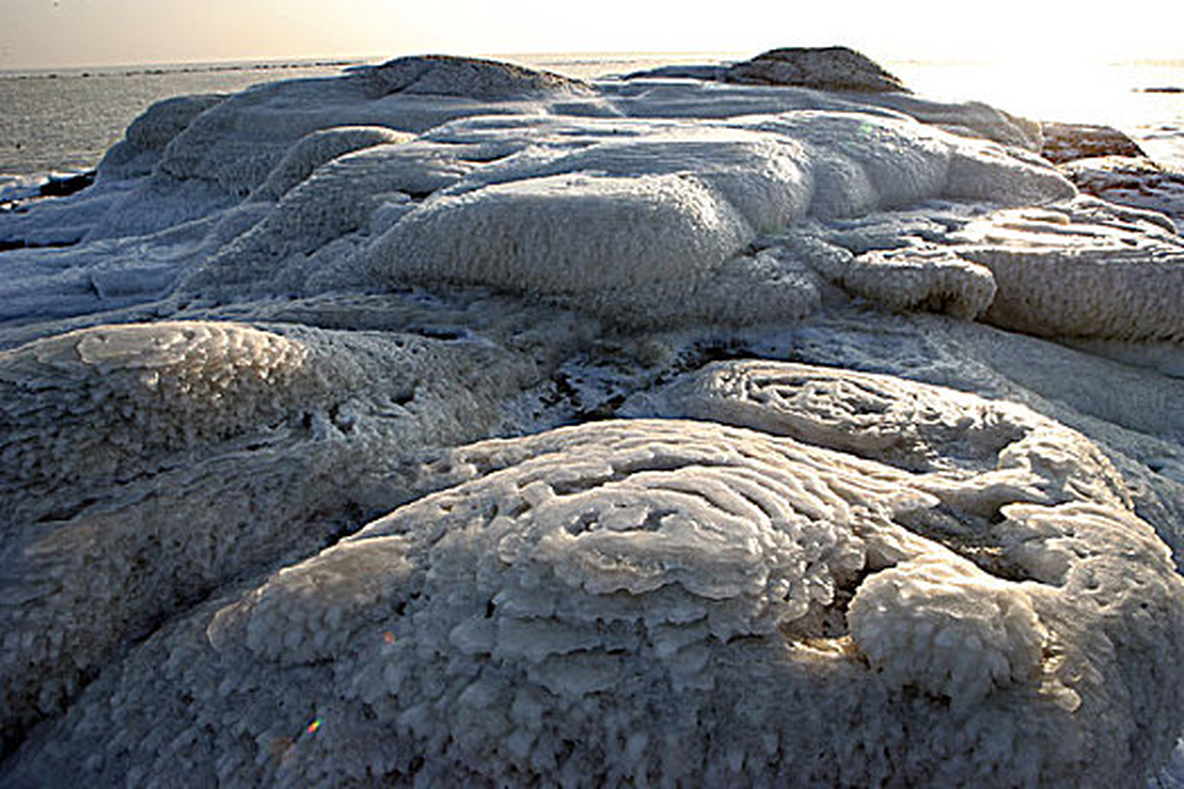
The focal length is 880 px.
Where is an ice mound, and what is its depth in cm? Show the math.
Position in the image: (682, 208)
Endpoints: (370, 249), (1061, 181)
Span in the image = sqrt((1061 - 370)^2 + (249 - 181)^2) = 694 px
Real span ≈ 232.4 cm
Distance = focal length * real span / span in the image = 880 * 232.4 / 694 = 294.7 cm
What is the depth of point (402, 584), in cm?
163.5
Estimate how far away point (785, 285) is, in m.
2.87
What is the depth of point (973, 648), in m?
1.41
